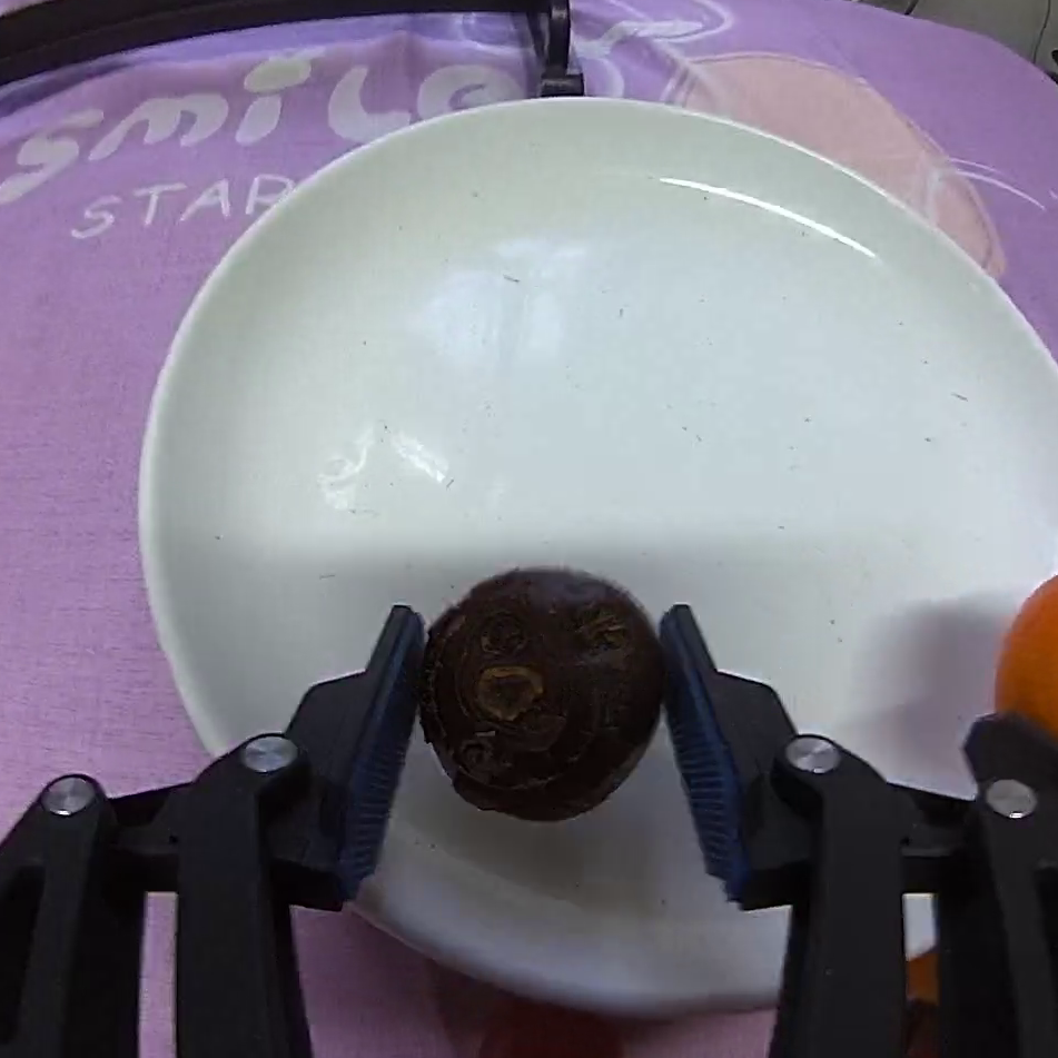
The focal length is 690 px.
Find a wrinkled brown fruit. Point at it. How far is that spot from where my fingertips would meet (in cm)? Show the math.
Where the fingertips would meet: at (537, 636), depth ≈ 13.1 cm
Wrinkled brown fruit: at (545, 676), depth ≈ 10.0 cm
Ahead = object depth - fingertip depth = 10.0 - 13.1 = -3.1 cm
Right of the fingertips ≈ 0.1 cm
Down from the fingertips ≈ -0.2 cm
Distance = √(ahead² + right² + down²) = √((-3.1)² + 0.1² + (-0.2)²) = 3.1 cm
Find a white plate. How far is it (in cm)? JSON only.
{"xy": [656, 349], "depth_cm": 19.3}
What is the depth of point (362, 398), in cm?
17.2
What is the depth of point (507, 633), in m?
0.104
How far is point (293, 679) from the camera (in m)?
0.126
